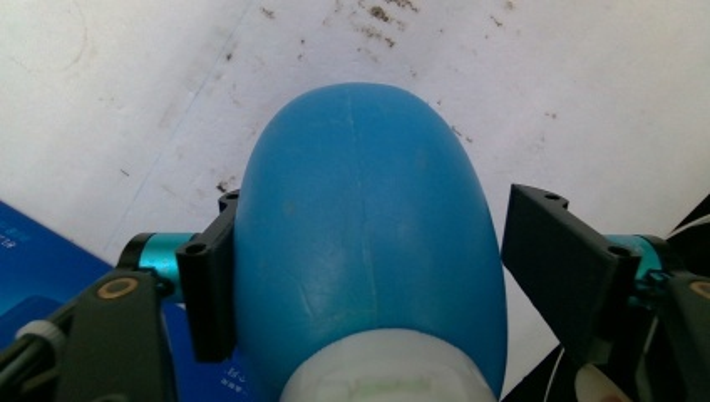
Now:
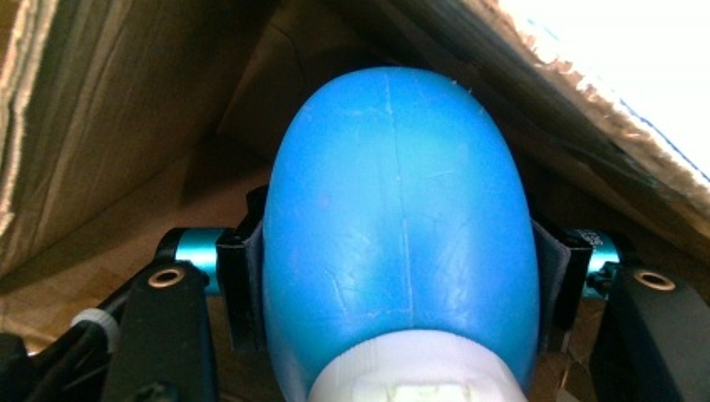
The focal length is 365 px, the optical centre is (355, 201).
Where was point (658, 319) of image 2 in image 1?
on the gripper
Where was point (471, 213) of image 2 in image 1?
moved
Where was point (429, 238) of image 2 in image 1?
moved
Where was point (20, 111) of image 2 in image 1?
out of view
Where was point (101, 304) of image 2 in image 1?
on the gripper
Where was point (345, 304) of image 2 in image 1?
moved
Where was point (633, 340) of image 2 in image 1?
on the gripper
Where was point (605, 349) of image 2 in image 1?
on the gripper
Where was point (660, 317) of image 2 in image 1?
on the gripper
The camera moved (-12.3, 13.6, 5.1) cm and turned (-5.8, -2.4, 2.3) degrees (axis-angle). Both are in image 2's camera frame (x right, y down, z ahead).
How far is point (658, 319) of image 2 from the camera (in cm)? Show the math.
In image 1: it moves with the camera, so can't triangulate
Estimated depth ≈ 6.2 cm
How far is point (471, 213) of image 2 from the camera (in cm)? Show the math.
In image 1: it moved, so can't triangulate
Estimated depth ≈ 7.3 cm
